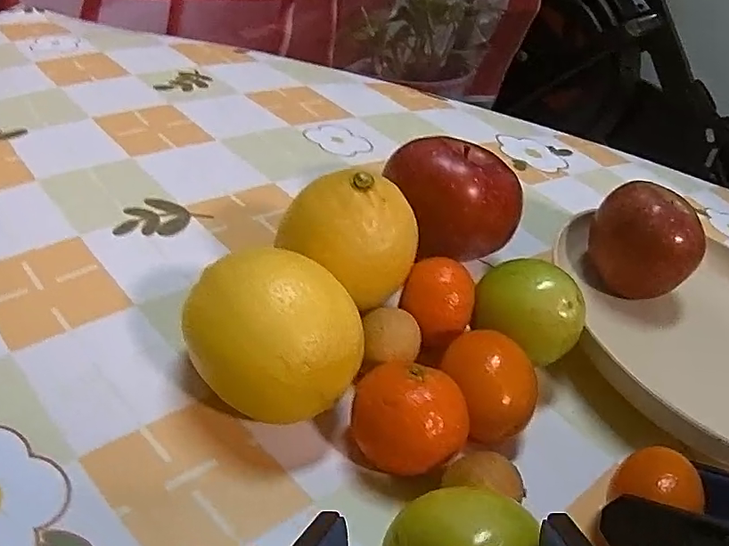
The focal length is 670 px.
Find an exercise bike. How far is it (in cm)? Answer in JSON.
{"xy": [575, 77], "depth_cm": 134.2}
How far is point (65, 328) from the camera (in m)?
0.222
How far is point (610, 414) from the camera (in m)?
0.285
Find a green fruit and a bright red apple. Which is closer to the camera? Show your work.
Green fruit: at (530, 302), depth ≈ 25.7 cm
Bright red apple: at (465, 197), depth ≈ 28.5 cm
Depths: 25.7 < 28.5
Closer to the camera: green fruit
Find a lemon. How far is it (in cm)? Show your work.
Position in the image: (273, 334)
Edge pixels: (211, 264), (334, 402)
Size in pixels = sqrt((334 - 211)^2 + (402 - 264)^2) = 185 px
Physical size ≈ 5.8 cm
Distance from the camera = focal length * physical size / size in pixels = 670 * 5.8 / 185 = 21.0 cm
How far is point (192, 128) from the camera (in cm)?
35.2
